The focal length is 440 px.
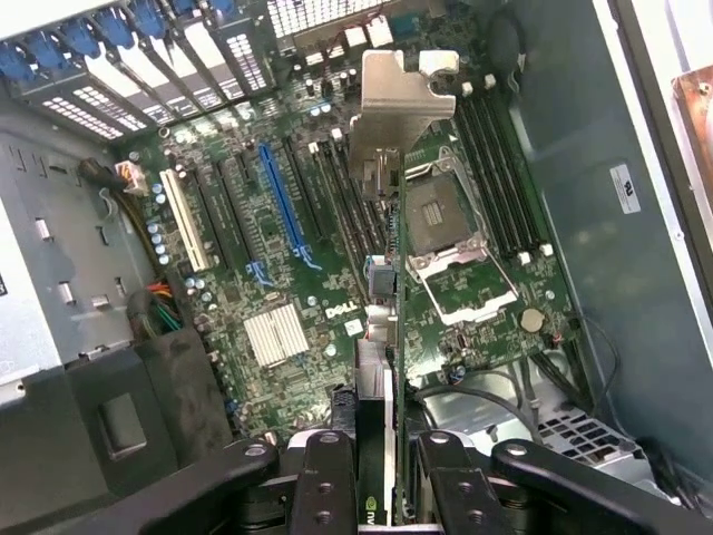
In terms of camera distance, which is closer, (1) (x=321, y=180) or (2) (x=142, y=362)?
(2) (x=142, y=362)

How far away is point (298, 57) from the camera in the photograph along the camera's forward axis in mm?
356

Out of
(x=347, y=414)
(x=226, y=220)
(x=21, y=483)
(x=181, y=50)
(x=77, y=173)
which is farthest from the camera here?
(x=226, y=220)

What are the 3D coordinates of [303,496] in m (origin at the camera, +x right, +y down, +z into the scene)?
(-0.010, 0.041, 0.080)

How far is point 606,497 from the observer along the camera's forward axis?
82 millimetres

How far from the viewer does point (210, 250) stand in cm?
36.7

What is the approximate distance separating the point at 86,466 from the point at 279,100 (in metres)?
0.29

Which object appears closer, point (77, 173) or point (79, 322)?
point (79, 322)

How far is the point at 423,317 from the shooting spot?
37.4cm

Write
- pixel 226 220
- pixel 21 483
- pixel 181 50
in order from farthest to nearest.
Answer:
pixel 226 220 > pixel 181 50 > pixel 21 483

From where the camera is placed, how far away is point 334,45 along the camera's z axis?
0.35 meters

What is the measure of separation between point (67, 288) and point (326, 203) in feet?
0.65

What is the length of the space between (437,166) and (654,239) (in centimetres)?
17.4

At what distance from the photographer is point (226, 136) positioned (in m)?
0.37

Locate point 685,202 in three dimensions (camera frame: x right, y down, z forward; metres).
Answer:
(0.173, -0.037, 0.228)

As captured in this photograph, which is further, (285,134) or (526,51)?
(285,134)

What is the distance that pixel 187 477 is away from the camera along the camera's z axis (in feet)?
0.29

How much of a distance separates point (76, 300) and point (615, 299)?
0.35 meters

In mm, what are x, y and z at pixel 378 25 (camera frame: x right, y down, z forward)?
(18, -193, 340)

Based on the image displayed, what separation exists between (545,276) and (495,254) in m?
0.05

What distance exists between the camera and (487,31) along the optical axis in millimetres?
355

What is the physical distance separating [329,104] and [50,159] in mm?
207

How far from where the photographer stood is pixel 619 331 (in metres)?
0.32
